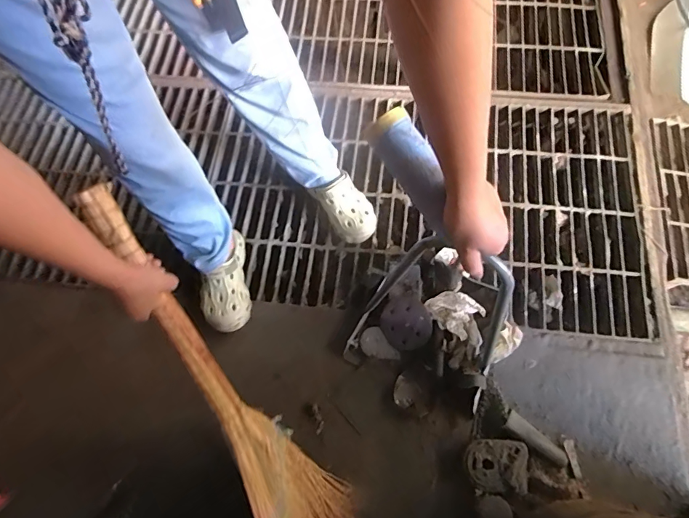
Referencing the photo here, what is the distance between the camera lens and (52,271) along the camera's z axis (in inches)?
41.22

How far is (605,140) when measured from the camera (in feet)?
3.78

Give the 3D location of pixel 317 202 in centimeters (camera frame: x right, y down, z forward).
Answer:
(-7.2, -14.8, 111.1)

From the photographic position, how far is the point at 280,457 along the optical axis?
778mm

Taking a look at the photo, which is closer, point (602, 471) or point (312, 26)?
point (602, 471)

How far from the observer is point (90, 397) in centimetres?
100.9

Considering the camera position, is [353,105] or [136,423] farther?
[353,105]

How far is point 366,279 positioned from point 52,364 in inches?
31.03

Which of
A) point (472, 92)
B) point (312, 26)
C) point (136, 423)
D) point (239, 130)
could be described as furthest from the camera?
point (312, 26)

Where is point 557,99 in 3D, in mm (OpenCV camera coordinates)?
(606, -454, 1202)

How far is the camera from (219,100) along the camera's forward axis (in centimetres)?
122.3

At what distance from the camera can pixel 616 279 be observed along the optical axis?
100.9cm

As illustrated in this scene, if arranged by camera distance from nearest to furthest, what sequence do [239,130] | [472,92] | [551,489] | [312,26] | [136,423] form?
[472,92], [551,489], [136,423], [239,130], [312,26]

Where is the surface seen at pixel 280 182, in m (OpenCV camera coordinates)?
(-0.174, -0.208, 1.145)

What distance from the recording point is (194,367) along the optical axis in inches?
24.51

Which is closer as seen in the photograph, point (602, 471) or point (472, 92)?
point (472, 92)

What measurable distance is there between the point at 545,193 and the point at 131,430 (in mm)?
1185

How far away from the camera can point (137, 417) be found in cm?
100.8

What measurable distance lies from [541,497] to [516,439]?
10.7 centimetres

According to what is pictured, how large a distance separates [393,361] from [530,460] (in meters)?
0.33

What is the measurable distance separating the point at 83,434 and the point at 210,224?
0.58m

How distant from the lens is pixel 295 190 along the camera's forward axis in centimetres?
113.2

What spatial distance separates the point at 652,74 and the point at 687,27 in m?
0.21
